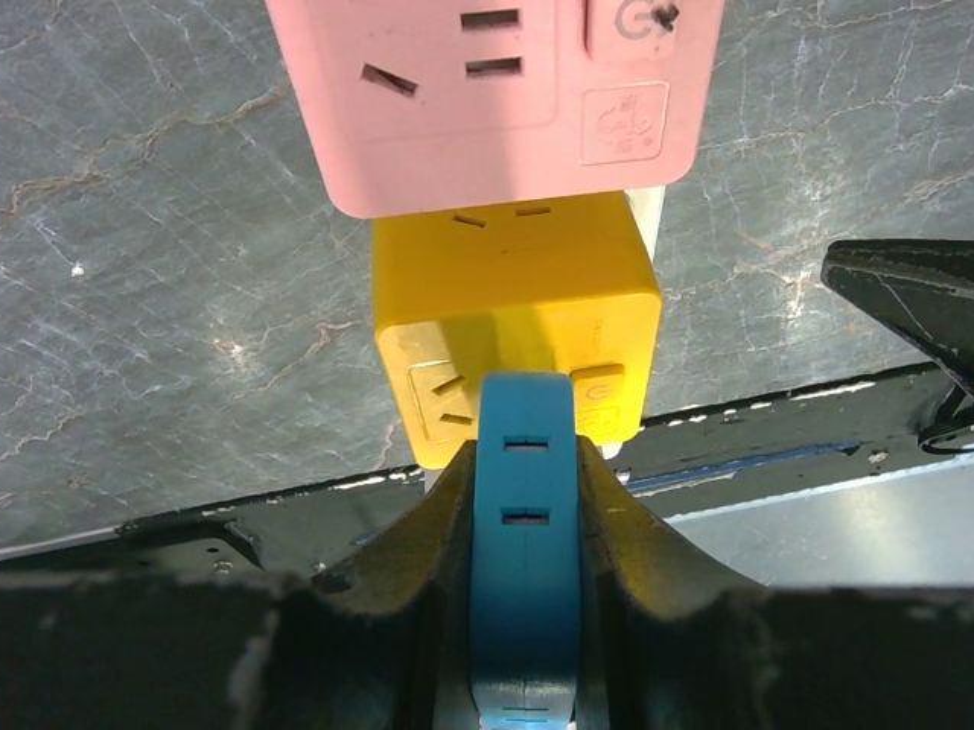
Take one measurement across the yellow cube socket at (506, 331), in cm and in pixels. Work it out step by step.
Actual size ≈ 5.7 cm
Edge pixels: (379, 347), (659, 312)
Size in pixels = √((659 − 379)² + (347 − 312)²) = 282 px
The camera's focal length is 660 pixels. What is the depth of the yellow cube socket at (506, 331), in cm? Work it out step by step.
Distance from the camera = focal length × actual size / size in pixels = 660 × 5.7 / 282 = 13.3 cm
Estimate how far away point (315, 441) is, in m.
0.311
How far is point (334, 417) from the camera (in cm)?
29.8
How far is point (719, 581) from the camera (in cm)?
7.2
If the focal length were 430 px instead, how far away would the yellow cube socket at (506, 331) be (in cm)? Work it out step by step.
Distance from the camera = focal length × actual size / size in pixels = 430 × 5.7 / 282 = 8.7 cm
